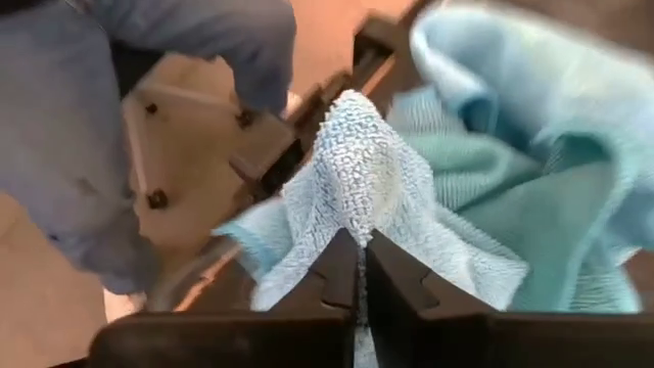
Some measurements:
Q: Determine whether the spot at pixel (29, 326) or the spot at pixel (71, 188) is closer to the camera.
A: spot at pixel (71, 188)
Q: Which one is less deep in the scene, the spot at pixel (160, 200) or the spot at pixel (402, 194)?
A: spot at pixel (402, 194)
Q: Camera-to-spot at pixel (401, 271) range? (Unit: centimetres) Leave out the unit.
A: 7.6
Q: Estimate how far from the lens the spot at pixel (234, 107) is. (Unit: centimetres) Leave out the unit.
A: 112.4
